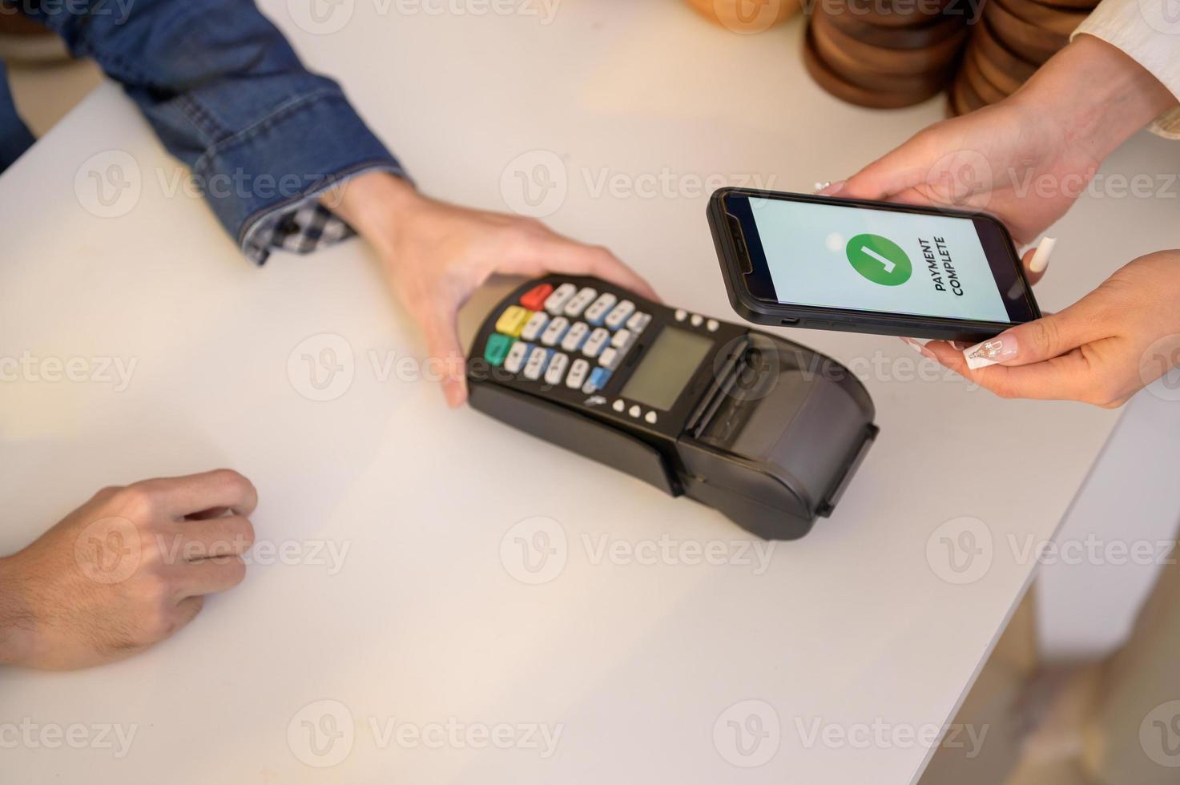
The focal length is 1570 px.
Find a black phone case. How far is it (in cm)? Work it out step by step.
Pixel: (843, 316)
Endpoints: (718, 259), (1038, 316)
Size in pixels = √((1038 - 718)² + (316 - 259)²) = 325 px
True size ≈ 14.1 cm
Depth = focal length × true size / size in pixels = 1570 × 14.1 / 325 = 68.1 cm
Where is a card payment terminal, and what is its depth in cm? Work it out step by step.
Pixel: (676, 399)
Endpoints: (481, 332), (857, 463)
Size in pixels = √((857 - 481)² + (463 - 332)²) = 398 px
True size ≈ 18.2 cm
Depth = focal length × true size / size in pixels = 1570 × 18.2 / 398 = 71.8 cm
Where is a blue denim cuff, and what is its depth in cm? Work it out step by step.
Pixel: (289, 174)
Endpoints: (219, 219), (362, 122)
Size in pixels = √((362 - 219)² + (219 - 122)²) = 173 px
True size ≈ 9.0 cm
Depth = focal length × true size / size in pixels = 1570 × 9.0 / 173 = 81.7 cm
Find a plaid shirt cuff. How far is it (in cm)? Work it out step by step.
Pixel: (300, 226)
Endpoints: (242, 251), (404, 176)
Size in pixels = √((404 - 242)² + (251 - 176)²) = 179 px
True size ≈ 9.3 cm
Depth = focal length × true size / size in pixels = 1570 × 9.3 / 179 = 81.6 cm
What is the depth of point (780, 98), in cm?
86.4
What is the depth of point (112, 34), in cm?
84.7
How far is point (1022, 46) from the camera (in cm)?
78.9
